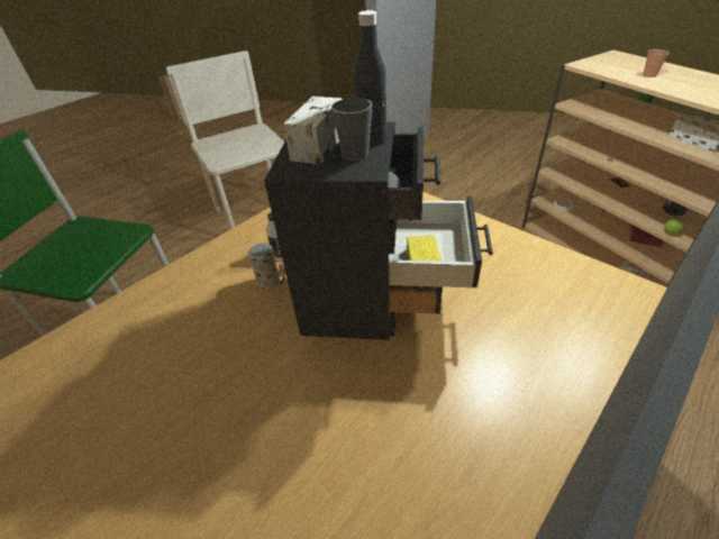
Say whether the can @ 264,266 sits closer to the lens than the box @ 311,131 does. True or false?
false
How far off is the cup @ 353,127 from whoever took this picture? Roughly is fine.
76 centimeters
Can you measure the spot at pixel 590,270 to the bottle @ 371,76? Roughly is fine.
84 centimeters
